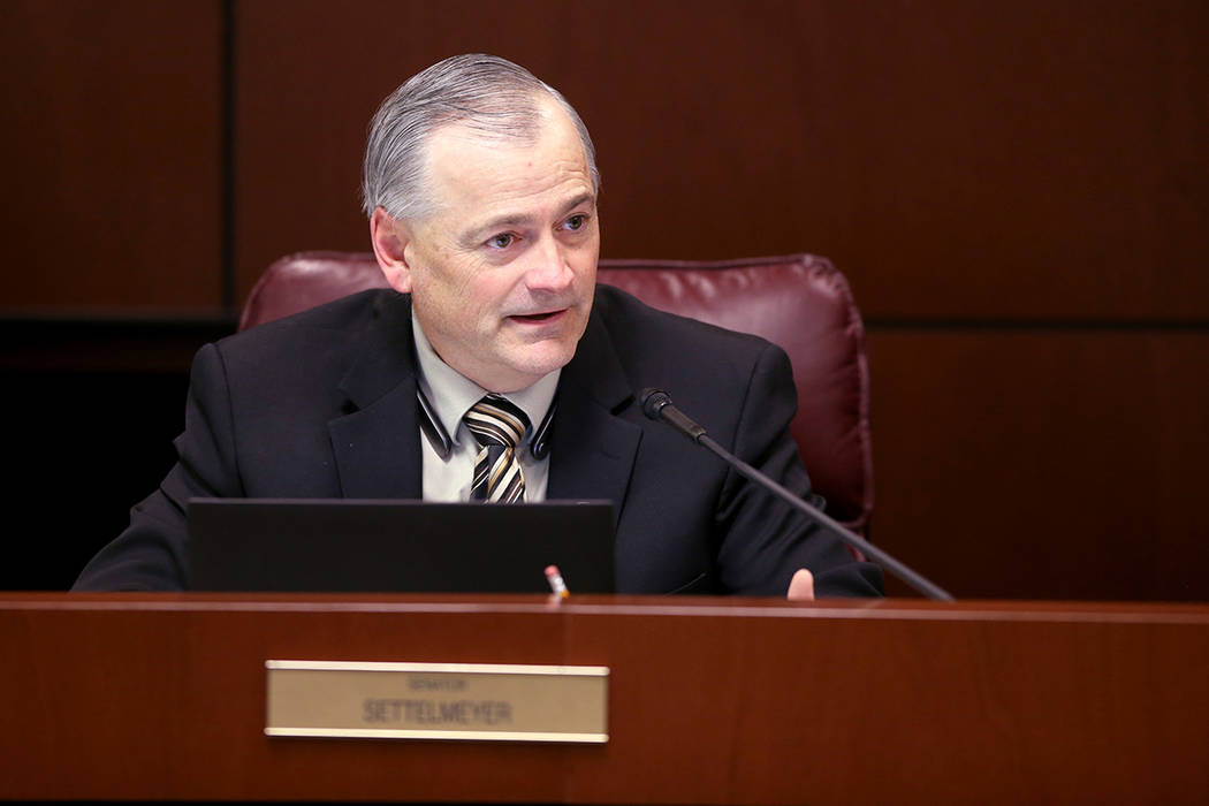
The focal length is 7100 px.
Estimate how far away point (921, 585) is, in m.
5.357
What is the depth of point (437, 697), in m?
5.112
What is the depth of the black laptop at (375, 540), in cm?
522.0
